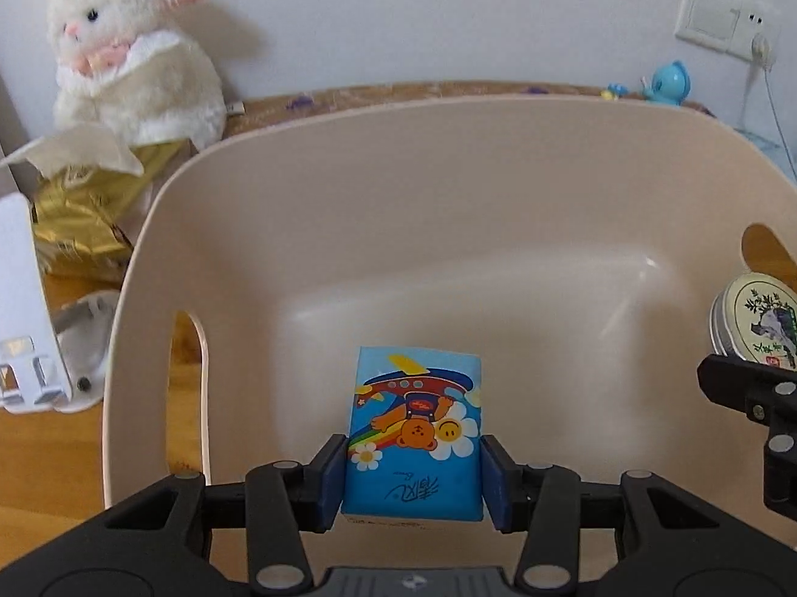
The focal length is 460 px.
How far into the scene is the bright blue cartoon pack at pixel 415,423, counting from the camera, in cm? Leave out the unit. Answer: 14.5
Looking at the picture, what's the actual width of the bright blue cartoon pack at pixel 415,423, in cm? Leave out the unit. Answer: 4.2
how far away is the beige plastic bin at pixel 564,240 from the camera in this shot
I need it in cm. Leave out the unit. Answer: 26.3
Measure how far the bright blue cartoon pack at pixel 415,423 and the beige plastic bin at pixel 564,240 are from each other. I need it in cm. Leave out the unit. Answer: 17.2
